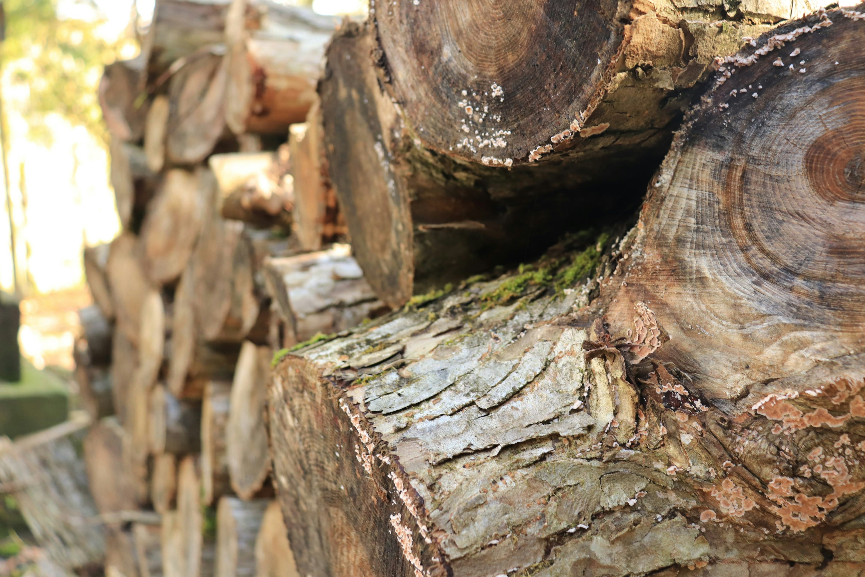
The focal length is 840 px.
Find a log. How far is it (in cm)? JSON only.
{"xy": [247, 422], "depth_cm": 84.2}
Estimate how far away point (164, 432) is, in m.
1.028
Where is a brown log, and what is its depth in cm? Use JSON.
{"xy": [144, 387], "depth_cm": 114.3}
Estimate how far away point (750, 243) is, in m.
0.471
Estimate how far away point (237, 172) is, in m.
0.858
